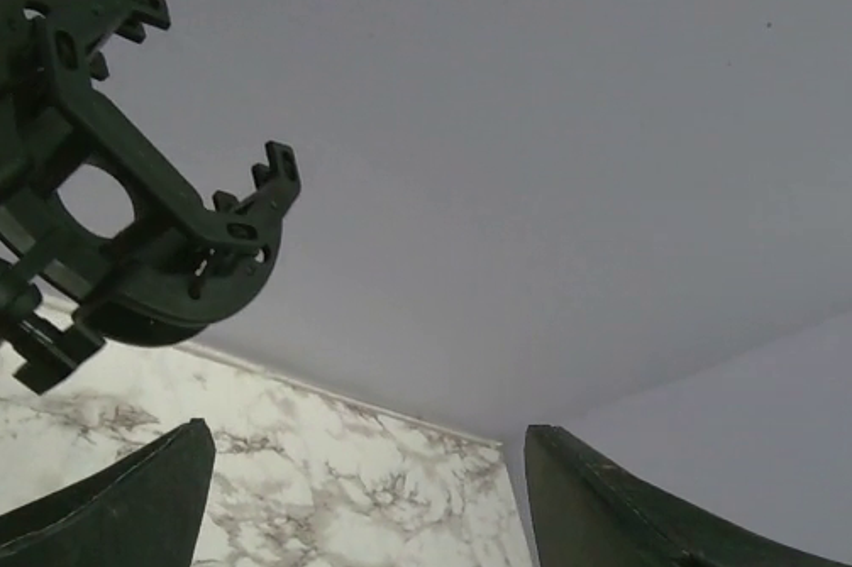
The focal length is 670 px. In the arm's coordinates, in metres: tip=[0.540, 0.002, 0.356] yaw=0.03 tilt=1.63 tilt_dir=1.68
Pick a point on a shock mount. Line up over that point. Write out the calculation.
Shock mount: at (168, 268)
Spot straight below the gripper: left of the image
Offset right in the image ≈ -0.039 m (measured parallel to the ground, though from here the point appears right of the landing spot)
Offset up in the image ≈ 0.060 m
Image right, in the arm's axes = (cos(yaw), sin(yaw)) = (cos(0.03), sin(0.03)) = (1.000, 0.030)
Image up, in the arm's axes = (-sin(yaw), cos(yaw)) = (-0.030, 1.000)
Move = offset right × image right + offset up × image up = -0.039 × (1.000, 0.030) + 0.060 × (-0.030, 1.000) = (-0.041, 0.059) m
Target = tip + move = (0.540, 0.002) + (-0.041, 0.059) = (0.499, 0.061) m
Distance to move = √((-0.041)² + 0.059²) = 0.072 m
Lined up before moving (within 0.02 m)? 0.072 ≥ 0.02, so no
